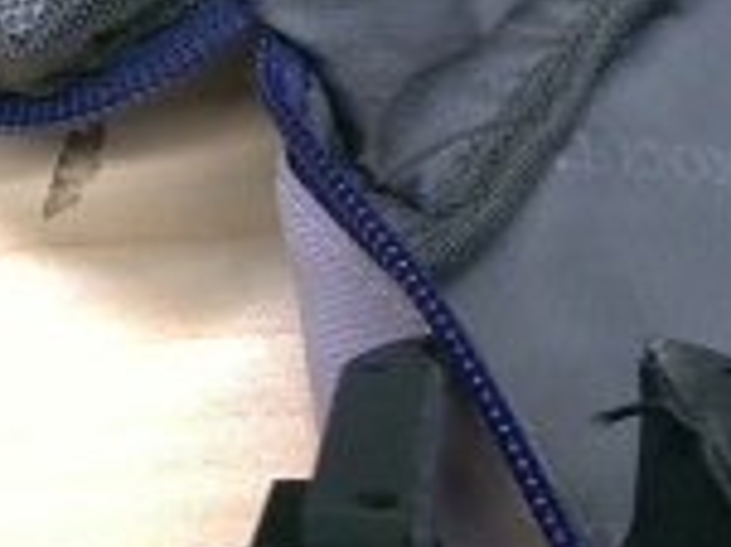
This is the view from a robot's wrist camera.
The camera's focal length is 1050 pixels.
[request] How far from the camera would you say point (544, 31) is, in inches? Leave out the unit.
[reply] 6.0
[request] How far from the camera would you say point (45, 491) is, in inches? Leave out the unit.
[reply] 5.1
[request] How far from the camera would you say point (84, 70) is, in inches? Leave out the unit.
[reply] 5.5
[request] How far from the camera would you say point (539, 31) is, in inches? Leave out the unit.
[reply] 6.0
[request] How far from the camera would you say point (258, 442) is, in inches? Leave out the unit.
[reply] 5.2
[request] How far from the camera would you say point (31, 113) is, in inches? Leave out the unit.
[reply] 5.5
